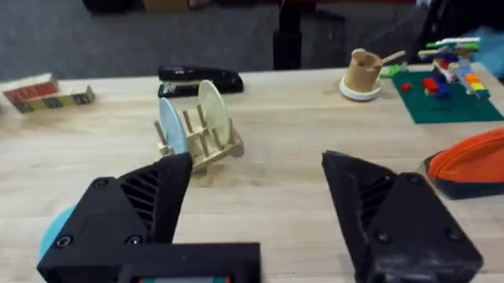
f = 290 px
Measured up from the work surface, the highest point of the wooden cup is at 8 centimeters.
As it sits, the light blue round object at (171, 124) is 12 centimeters tall.
